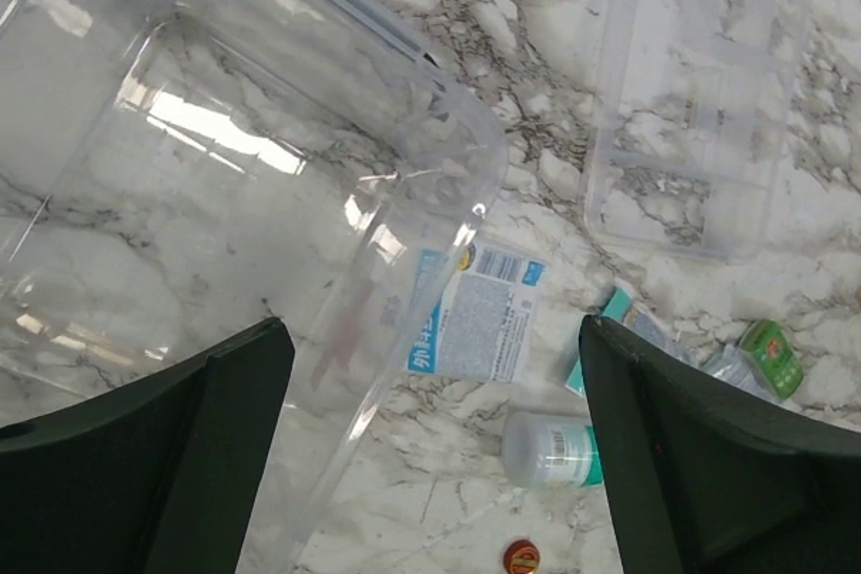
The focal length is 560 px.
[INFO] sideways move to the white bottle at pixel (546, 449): 0.059 m to the right
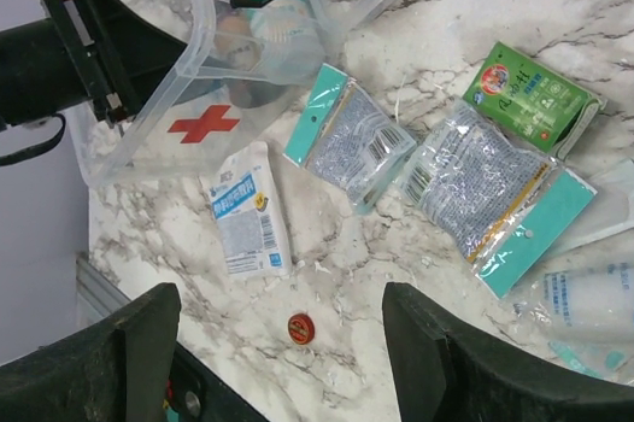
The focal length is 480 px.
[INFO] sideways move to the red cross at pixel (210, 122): 0.061 m to the left
